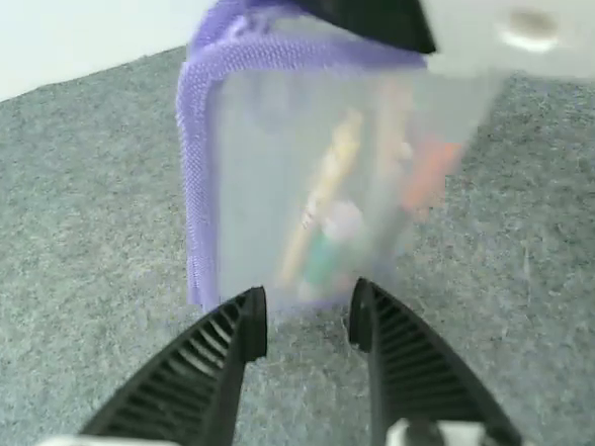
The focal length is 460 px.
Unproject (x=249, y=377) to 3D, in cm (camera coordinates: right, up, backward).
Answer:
(-3.1, -10.1, -30.0)

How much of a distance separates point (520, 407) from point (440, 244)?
0.117m

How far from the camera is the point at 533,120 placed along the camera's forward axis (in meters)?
0.379

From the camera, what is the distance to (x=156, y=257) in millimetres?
345

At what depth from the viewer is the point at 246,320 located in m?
0.123

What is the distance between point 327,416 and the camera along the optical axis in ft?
0.943

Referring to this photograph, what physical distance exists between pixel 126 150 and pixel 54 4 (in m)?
0.199

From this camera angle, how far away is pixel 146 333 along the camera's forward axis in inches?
12.56

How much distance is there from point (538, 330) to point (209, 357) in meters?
0.273

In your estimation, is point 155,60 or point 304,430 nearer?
point 304,430

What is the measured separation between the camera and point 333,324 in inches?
12.33

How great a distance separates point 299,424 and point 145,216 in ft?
0.634

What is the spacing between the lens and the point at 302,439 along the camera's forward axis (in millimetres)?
282

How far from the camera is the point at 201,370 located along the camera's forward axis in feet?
0.327

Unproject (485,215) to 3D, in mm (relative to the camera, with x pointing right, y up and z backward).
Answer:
(141, 5, -343)

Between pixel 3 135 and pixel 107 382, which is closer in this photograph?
pixel 107 382

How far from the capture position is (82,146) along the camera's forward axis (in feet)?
1.311

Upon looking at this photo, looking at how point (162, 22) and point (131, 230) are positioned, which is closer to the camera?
point (131, 230)

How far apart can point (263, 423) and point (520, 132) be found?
298 millimetres

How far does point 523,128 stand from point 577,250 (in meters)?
0.110

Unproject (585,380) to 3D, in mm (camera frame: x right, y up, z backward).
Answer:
(183, -100, -289)
